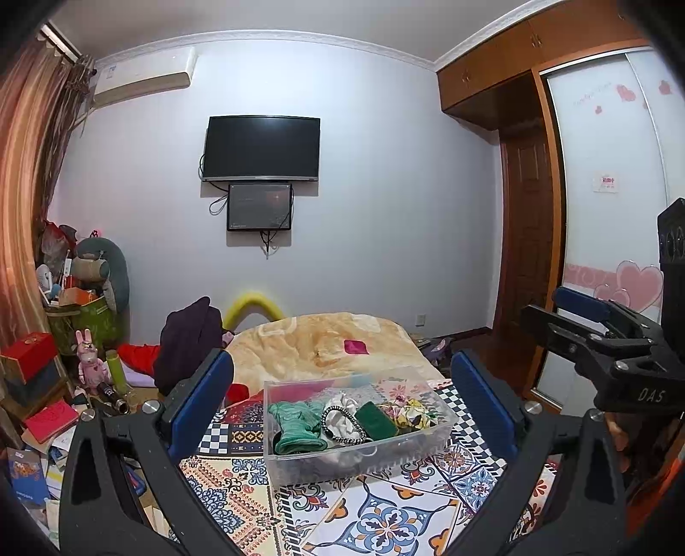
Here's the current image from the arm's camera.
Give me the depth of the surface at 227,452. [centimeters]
30.0 centimeters
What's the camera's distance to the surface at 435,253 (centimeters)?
200.4 centimeters
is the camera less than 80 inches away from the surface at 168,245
Yep
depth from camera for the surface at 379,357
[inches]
34.0 inches
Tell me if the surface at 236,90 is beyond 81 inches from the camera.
Nope
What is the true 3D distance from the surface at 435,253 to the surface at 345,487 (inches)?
76.5 inches
